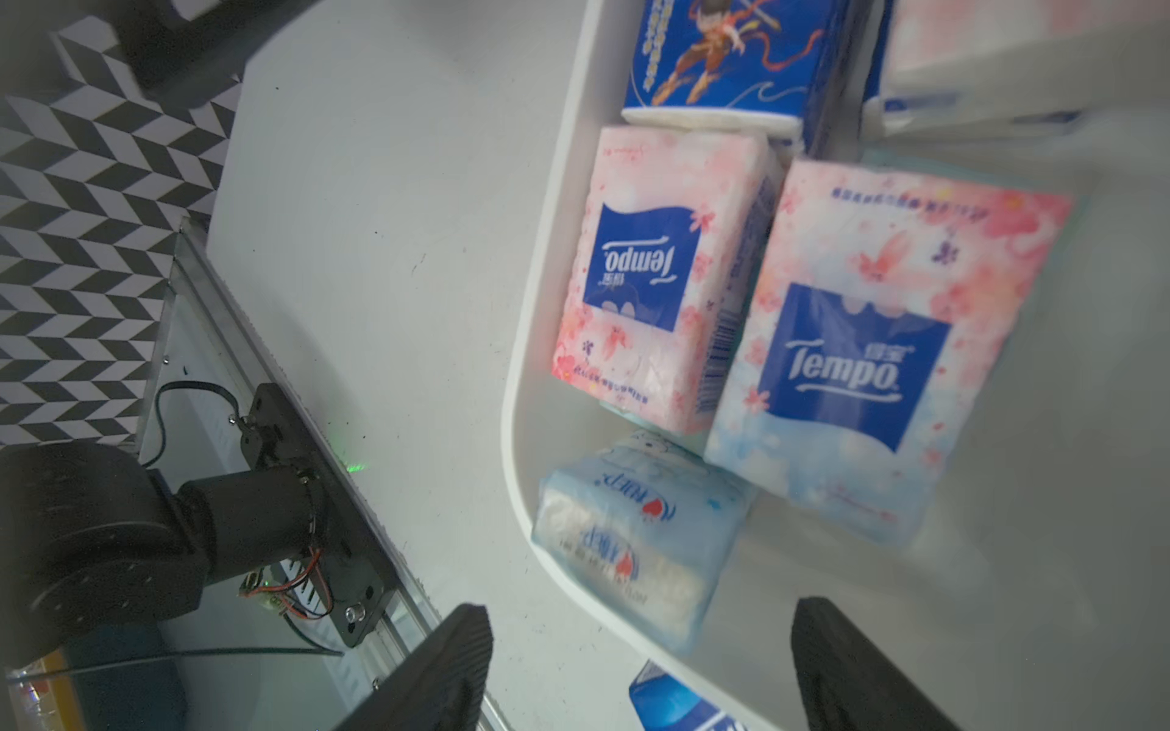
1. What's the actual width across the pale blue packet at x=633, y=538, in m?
0.049
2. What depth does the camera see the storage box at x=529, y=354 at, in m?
0.117
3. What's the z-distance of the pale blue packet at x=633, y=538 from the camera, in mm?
97
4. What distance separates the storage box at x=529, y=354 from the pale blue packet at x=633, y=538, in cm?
5.4
